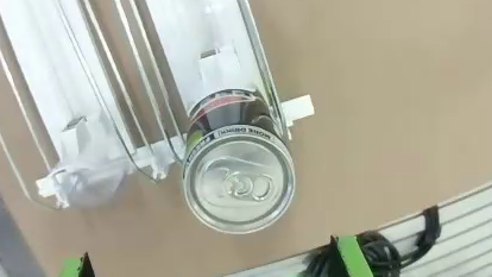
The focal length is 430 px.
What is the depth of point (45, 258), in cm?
39.8
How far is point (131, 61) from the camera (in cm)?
33.0
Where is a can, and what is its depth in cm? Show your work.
Pixel: (238, 171)
Edge pixels: (184, 161), (291, 161)
Apparent size = 291 - 184 = 107 px
Physical size ~ 5.1 cm
Depth = focal length * physical size / apparent size = 430 * 5.1 / 107 = 20.5 cm
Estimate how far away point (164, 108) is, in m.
0.343
